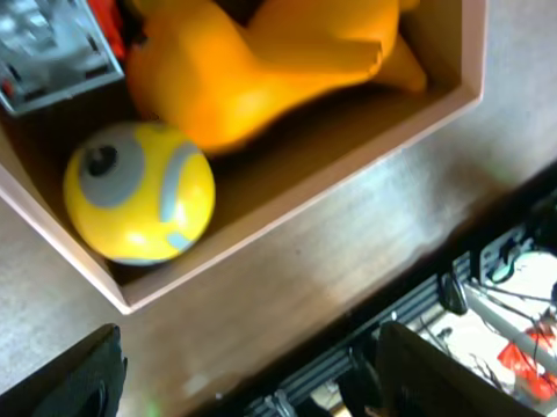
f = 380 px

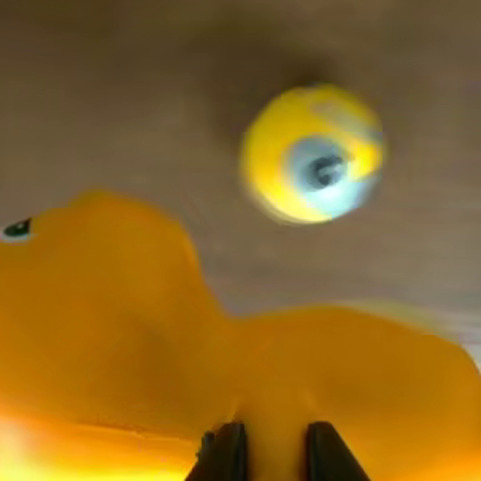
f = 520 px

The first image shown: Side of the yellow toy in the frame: left.
